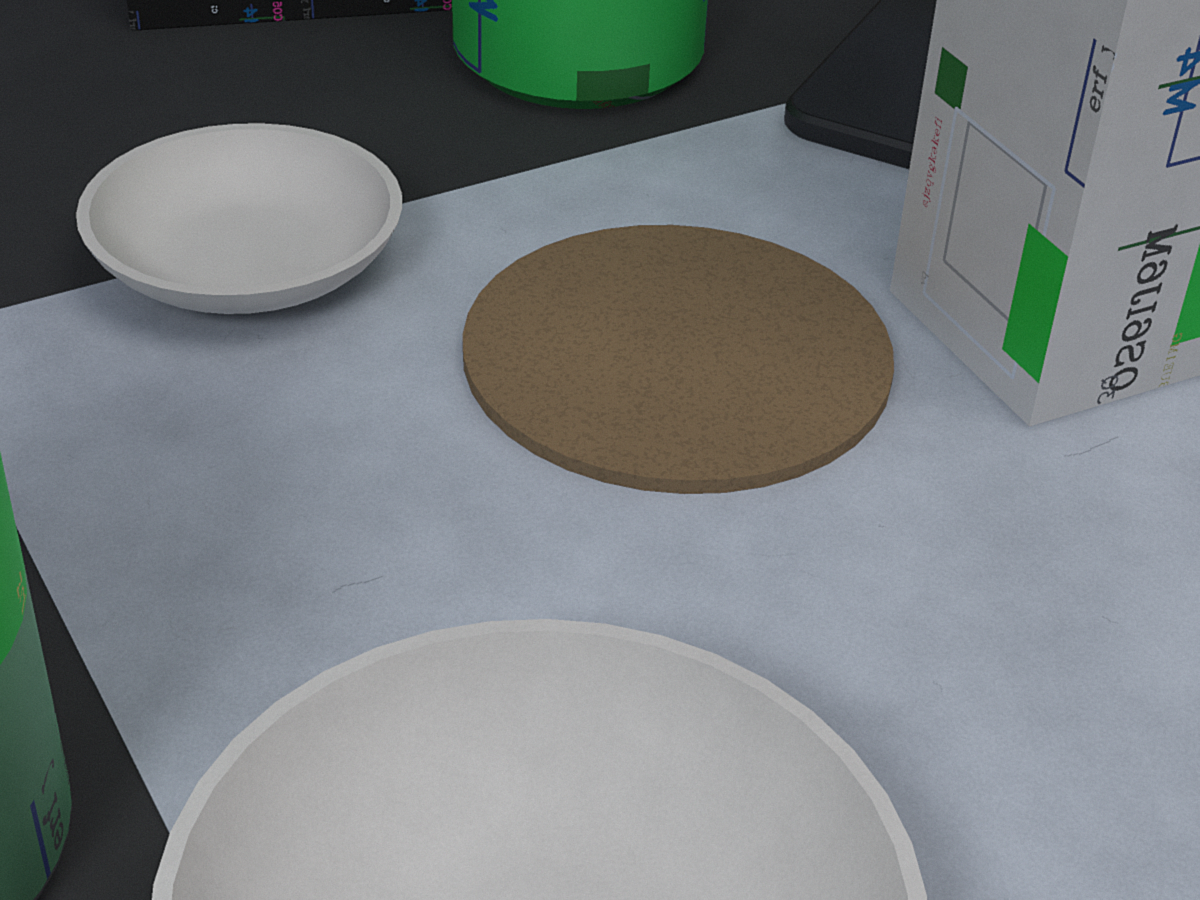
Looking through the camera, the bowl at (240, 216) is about 0.493 m away.
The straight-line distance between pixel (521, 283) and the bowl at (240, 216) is 0.078 m.
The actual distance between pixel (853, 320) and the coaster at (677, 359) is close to 0.048 m.
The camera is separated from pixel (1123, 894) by 0.339 m.
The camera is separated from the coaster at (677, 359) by 0.451 m.
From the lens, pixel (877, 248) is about 0.500 m away.
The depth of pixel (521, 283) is 0.474 m.
